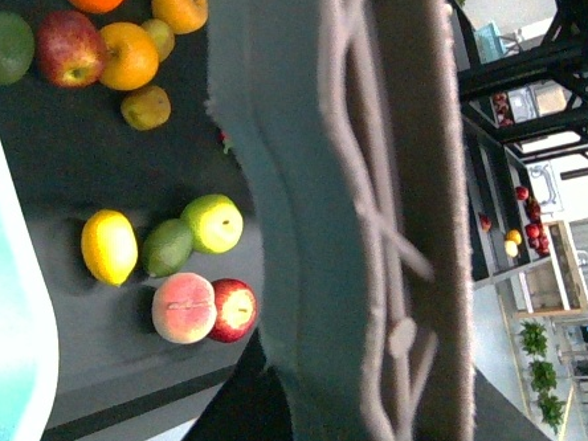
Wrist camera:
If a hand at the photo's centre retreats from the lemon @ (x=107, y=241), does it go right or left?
right
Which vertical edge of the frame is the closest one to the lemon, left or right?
left
